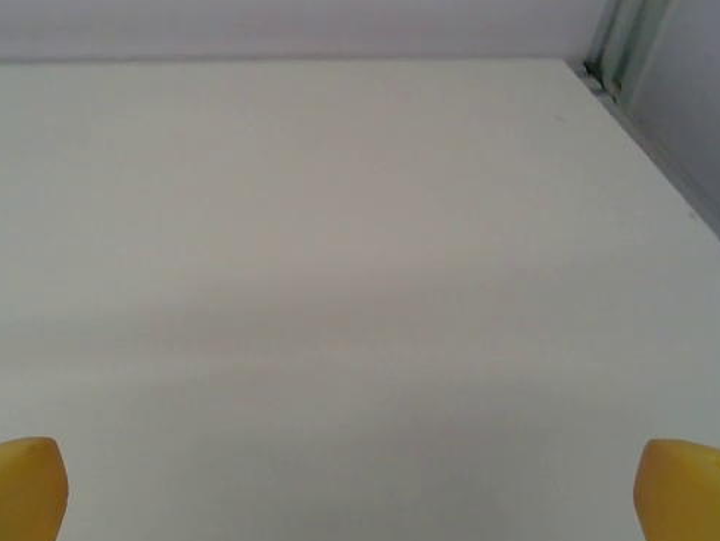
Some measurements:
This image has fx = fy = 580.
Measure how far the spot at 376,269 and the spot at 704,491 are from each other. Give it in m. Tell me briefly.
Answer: Measured point to point, the spot at 376,269 and the spot at 704,491 are 0.204 meters apart.
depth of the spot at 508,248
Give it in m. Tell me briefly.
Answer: From the viewpoint of this photo, the spot at 508,248 is 0.293 meters away.
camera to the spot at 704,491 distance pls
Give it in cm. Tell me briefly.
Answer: Measured from the camera, the spot at 704,491 is 8.1 centimeters away.
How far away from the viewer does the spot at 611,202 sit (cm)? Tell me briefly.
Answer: From where the picture was taken, the spot at 611,202 is about 32.4 centimeters away.
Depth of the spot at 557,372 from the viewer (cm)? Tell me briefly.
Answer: The range from the camera to the spot at 557,372 is 24.2 centimeters.
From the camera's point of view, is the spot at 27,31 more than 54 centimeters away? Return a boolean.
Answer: False
